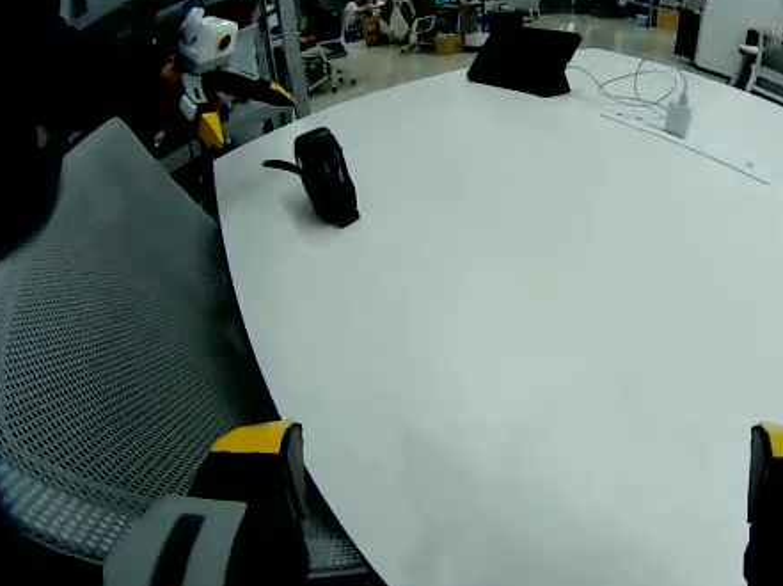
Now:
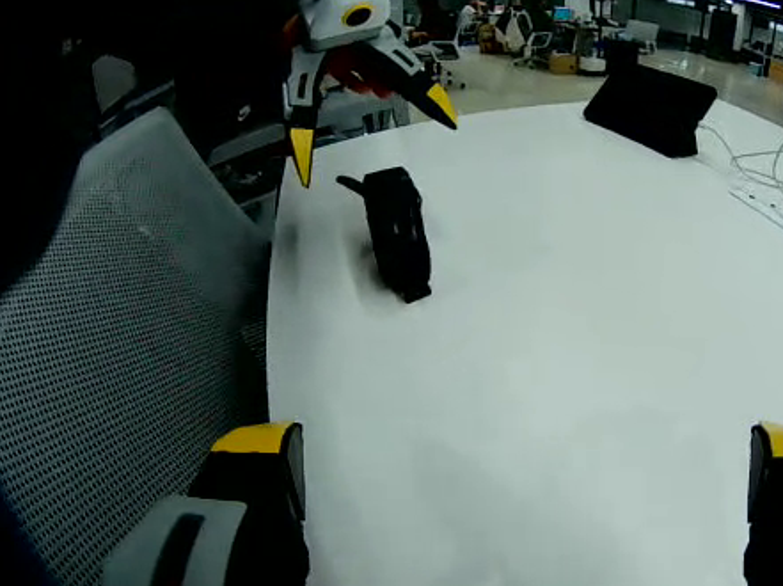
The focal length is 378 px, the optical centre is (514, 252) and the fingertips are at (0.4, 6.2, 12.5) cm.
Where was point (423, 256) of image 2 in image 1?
[350, 193]
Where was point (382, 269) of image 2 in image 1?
[317, 209]
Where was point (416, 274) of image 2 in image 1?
[346, 206]
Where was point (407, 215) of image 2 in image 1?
[334, 158]
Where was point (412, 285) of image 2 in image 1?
[344, 213]
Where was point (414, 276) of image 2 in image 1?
[345, 208]
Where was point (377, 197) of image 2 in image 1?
[306, 152]
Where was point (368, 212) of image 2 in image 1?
[300, 169]
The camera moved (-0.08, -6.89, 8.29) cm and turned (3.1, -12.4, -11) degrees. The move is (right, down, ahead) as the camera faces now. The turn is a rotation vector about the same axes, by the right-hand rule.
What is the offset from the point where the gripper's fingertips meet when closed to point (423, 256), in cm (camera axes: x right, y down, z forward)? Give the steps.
Match in image 1: (350, 193)
Lens distortion: too large to triangulate
Depth ≈ 30.0 cm
Right of the camera ≈ -7.4 cm
Down from the camera ≈ 0.3 cm
Offset = (right, down, depth) − fingertips = (-7.4, 0.3, 30.0) − (0.4, 6.2, 12.5) = (-7.8, -5.9, 17.5) cm
Between the fingers? no
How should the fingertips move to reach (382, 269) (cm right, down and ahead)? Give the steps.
Match in image 1: (317, 209)
Lens distortion: too large to triangulate
Depth ≈ 31.1 cm
Right of the camera ≈ -11.3 cm
Down from the camera ≈ 1.4 cm
Offset = (right, down, depth) − fingertips = (-11.3, 1.4, 31.1) − (0.4, 6.2, 12.5) = (-11.7, -4.8, 18.6) cm
Between the fingers? no
